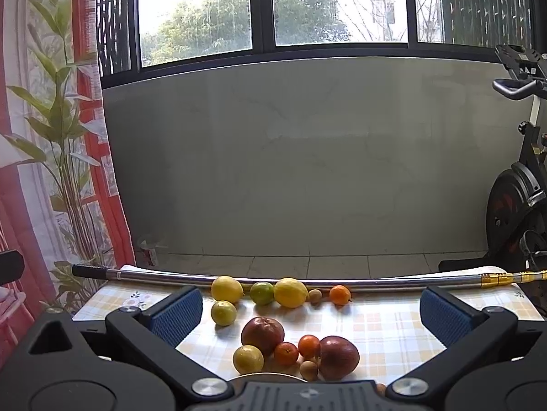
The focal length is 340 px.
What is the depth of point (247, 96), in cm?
153.7
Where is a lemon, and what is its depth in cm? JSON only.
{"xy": [227, 288], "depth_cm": 63.2}
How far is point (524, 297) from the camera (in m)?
0.585
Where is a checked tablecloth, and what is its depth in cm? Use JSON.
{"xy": [394, 328], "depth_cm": 55.6}
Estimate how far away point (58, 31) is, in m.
0.756
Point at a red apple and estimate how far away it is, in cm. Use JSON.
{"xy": [262, 335], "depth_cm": 49.8}
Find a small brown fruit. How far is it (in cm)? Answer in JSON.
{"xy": [314, 295], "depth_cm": 64.0}
